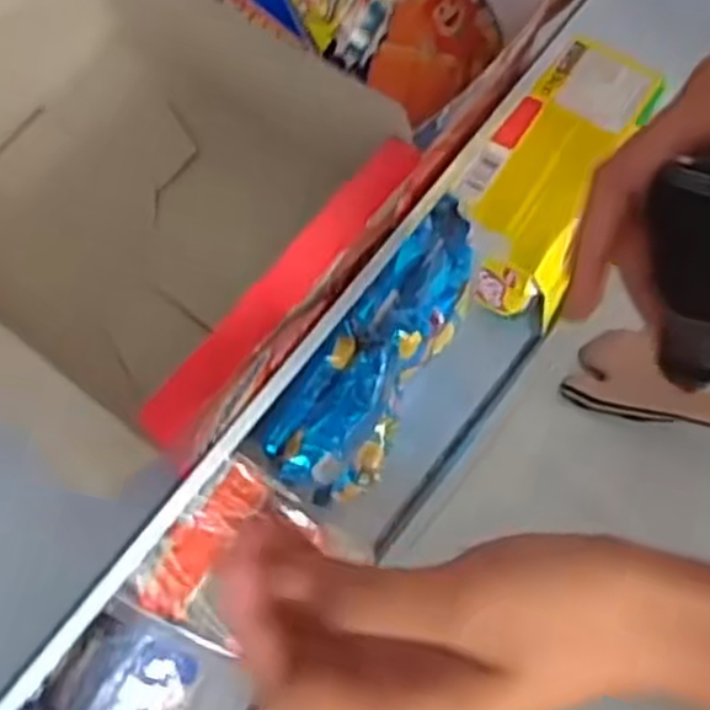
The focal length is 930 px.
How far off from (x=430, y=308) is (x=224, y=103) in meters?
0.226

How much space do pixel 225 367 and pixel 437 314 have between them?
0.953 ft

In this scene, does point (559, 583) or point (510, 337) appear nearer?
point (559, 583)

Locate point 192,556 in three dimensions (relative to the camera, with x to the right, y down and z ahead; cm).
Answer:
(-8.9, 10.9, 51.2)

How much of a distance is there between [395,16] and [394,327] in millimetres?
244

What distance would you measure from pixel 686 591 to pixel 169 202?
25.3cm

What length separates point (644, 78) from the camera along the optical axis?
0.723 meters

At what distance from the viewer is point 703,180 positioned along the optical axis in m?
0.246

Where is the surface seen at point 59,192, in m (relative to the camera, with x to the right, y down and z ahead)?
(-0.128, -0.071, 0.391)

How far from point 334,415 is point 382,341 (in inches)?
2.11

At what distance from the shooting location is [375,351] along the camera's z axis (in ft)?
1.861

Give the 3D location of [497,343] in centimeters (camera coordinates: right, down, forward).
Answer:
(11.6, -1.1, 76.7)

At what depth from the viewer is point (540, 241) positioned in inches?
27.01

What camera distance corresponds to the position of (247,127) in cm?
39.7

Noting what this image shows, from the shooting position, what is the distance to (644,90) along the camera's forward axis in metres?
0.719

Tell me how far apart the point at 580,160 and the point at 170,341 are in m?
0.437

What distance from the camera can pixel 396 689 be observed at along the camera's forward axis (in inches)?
9.88

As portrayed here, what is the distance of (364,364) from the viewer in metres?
0.572

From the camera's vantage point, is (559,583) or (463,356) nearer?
(559,583)

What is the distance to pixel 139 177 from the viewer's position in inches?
15.61
